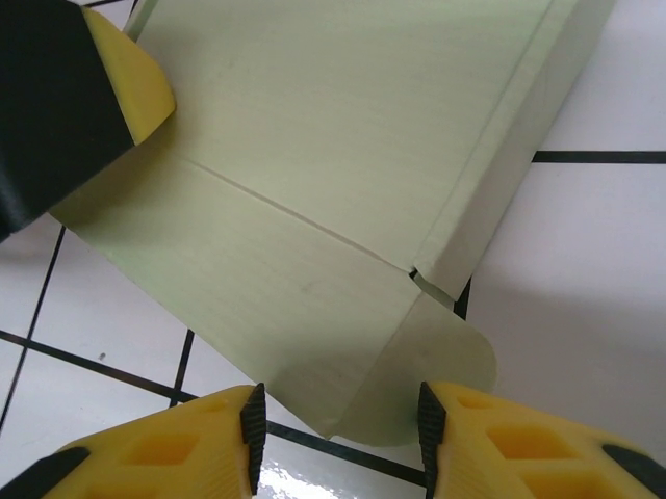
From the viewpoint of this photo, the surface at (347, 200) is 10.1 cm away.
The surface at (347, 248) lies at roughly 9.8 cm from the camera.
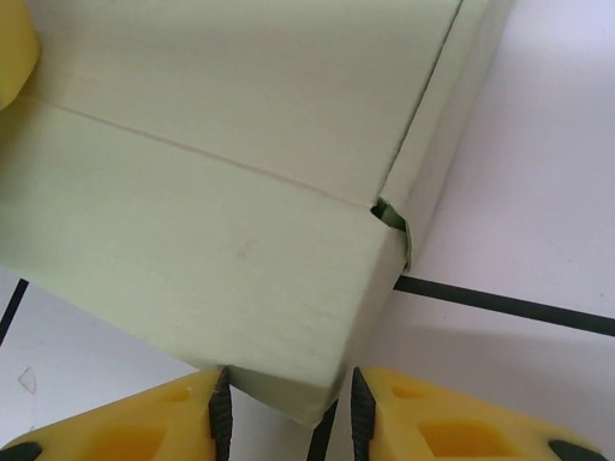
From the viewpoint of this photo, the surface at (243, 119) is 10.6 cm away.
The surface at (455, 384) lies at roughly 11.0 cm from the camera.
